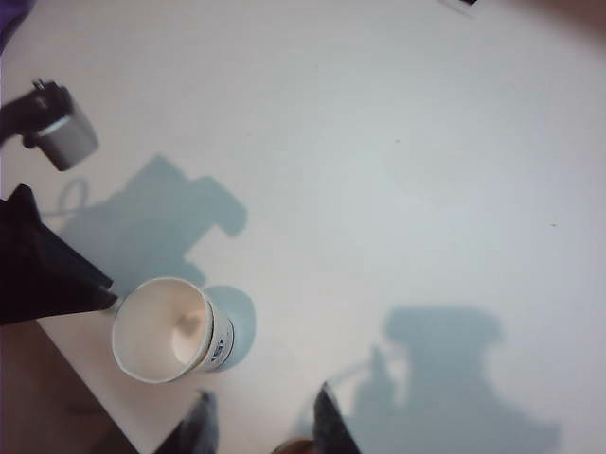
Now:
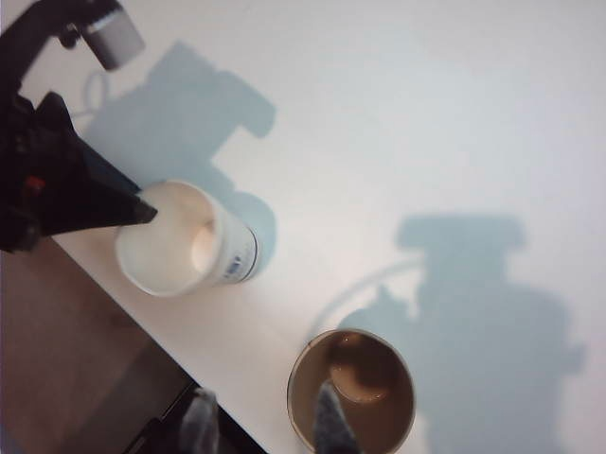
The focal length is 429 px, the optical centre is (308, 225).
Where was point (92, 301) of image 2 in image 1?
[54, 379]
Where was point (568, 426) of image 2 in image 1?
out of view
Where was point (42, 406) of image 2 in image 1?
out of view
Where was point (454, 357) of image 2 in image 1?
out of view
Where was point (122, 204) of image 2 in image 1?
moved
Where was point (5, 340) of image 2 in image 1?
out of view
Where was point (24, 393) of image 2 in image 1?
out of view
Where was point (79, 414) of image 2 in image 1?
out of view
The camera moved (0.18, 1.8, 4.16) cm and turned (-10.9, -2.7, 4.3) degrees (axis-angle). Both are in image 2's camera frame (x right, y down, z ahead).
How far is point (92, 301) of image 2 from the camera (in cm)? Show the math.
Same point in image 1: (54, 379)
Lens distortion: small
With the camera's turn undone = (54, 379) rotated by (10.9, 2.7, -4.3) degrees = (101, 305)
Disparity in x = 101 − 92 = 9 px, too small to triangulate
Depth by eye ≈ 123.2 cm
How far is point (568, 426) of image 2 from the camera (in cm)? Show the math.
Same point in image 1: out of view, so can't triangulate
Depth by eye ≈ 30.5 cm
